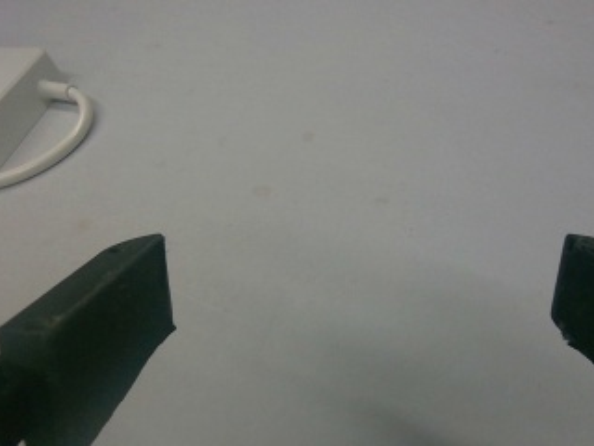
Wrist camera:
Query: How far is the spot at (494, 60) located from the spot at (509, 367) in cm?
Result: 19.6
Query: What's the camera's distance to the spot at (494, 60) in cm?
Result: 24.8
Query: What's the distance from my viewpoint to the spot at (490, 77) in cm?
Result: 23.8
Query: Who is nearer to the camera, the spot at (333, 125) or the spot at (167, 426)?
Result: spot at (167, 426)
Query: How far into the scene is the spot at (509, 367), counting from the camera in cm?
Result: 13.8
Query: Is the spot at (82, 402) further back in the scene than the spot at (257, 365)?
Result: no
